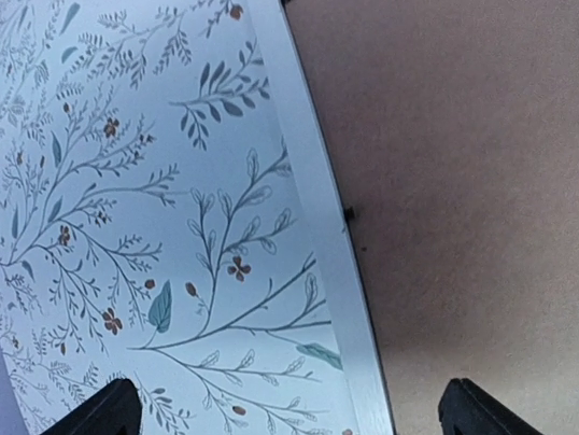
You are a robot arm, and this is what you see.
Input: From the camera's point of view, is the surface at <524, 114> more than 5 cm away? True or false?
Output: True.
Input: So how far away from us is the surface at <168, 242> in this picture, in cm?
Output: 19.4 cm.
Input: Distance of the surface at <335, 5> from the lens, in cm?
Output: 14.6 cm.
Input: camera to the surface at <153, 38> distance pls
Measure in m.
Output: 0.199 m.
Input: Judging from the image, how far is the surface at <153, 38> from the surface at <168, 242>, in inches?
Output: 5.0 in.
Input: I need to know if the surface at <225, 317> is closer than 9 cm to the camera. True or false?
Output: False.
